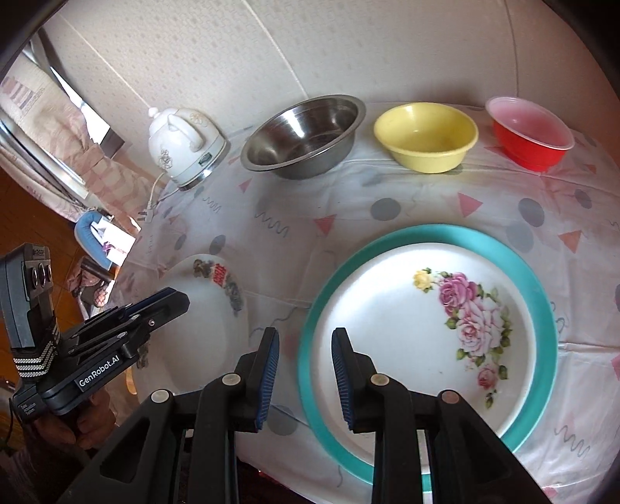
Operator: Need depth of the surface at (480,364) from the camera. In centimeters, please. Tell me briefly.
Robot: The surface at (480,364) sits about 12 cm away.
Operator: In terms of depth, which comes first from the camera: the surface at (324,361) or the surface at (245,104)? Tell me briefly.
Robot: The surface at (324,361) is closer to the camera.
Operator: Note to self: check how much farther the surface at (135,259) is from the camera than the surface at (171,126). In centimeters, please. Tell me briefly.
Robot: That's about 9 cm.
Operator: distance from camera to the surface at (314,297) in centimeters? Tell me briefly.
Robot: Its depth is about 21 cm.
Operator: Can you estimate how far the surface at (314,297) is from the surface at (324,361) in centimeters? Tell me briefly.
Robot: I'd say 7 cm.
Operator: Depth reading at the surface at (350,224) in centimeters? Tell me briefly.
Robot: About 23 cm from the camera.
Operator: I need the actual distance from the surface at (135,259) to the surface at (480,364), not the on-screen one. In centimeters, please. Tell me briefly.
Robot: roughly 59 cm
